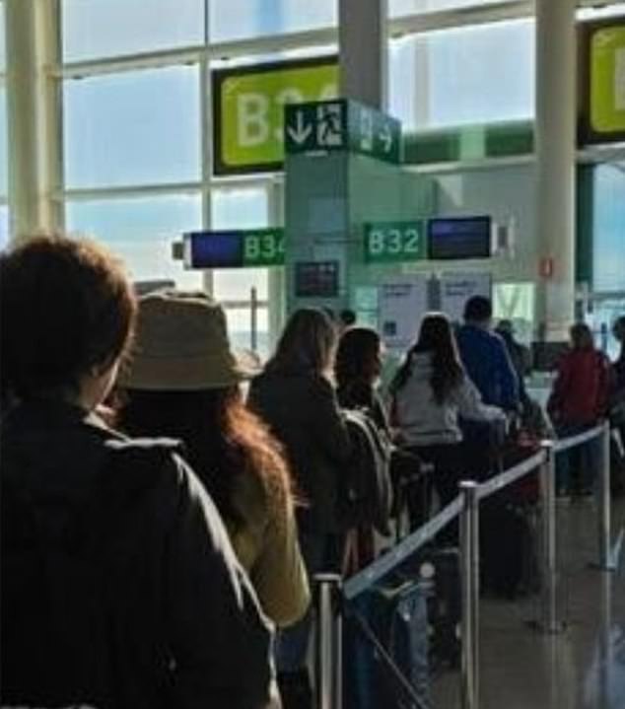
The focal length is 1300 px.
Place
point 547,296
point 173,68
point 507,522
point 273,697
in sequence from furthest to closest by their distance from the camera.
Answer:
point 173,68
point 547,296
point 507,522
point 273,697

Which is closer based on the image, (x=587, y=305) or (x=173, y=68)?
(x=587, y=305)

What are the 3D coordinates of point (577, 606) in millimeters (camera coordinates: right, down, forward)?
(1220, 1163, 5984)

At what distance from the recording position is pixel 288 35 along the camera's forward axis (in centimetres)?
1648

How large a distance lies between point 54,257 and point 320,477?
257 centimetres

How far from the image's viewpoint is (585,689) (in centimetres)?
467

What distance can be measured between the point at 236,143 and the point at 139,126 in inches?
59.3

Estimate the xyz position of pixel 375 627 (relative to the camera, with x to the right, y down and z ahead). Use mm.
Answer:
(147, 640, 3041)

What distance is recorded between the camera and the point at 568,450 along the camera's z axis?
7.49 m

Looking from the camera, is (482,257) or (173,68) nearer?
(482,257)

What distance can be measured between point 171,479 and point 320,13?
50.6ft

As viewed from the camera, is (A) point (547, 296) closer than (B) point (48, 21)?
Yes

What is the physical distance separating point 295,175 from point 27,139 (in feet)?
22.5

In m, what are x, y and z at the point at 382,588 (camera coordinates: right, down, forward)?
(0.17, 0.57, 3.15)

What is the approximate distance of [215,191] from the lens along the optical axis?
1736 cm

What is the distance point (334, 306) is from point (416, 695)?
8.67 metres

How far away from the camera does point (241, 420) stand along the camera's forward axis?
6.95ft

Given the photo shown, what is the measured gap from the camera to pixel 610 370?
9633 millimetres

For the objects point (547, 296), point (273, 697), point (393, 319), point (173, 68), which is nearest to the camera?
point (273, 697)

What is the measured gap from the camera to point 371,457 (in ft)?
14.1

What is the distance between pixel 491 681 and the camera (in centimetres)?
479

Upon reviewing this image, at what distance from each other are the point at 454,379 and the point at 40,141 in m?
13.1

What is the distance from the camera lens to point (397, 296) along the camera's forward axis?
432 inches
